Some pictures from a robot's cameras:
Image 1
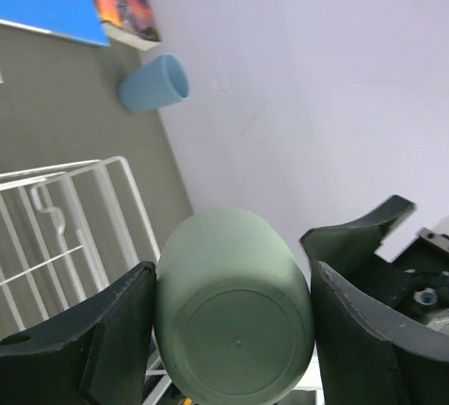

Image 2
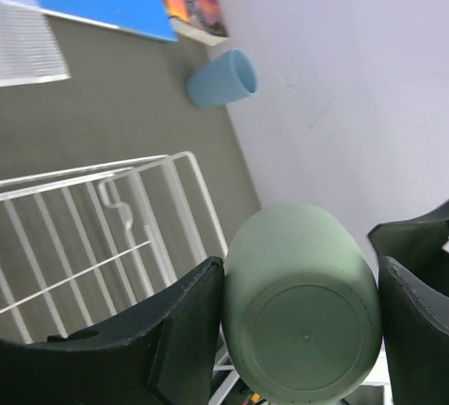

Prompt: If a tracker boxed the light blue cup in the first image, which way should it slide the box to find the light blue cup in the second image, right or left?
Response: Right

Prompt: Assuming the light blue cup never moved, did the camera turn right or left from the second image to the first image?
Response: Right

